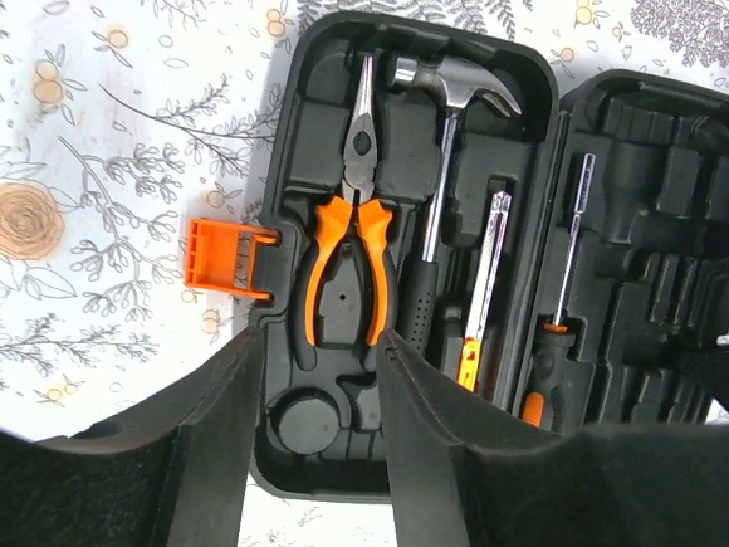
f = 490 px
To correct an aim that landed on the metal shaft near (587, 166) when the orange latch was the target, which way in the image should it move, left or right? Left
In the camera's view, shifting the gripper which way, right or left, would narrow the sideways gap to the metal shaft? Right
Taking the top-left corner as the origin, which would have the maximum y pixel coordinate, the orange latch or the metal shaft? The orange latch
